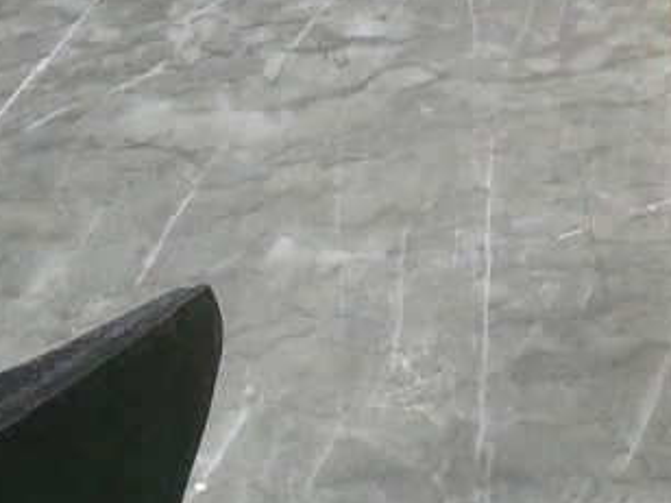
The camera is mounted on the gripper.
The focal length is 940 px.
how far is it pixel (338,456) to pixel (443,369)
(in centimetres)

I'd say 3.2 centimeters.

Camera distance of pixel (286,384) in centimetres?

The depth is 24.5 centimeters.

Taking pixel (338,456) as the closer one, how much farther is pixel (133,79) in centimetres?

The gap is 7.5 centimeters.

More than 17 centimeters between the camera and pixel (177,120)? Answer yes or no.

yes

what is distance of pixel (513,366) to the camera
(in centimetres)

22.9 centimeters.

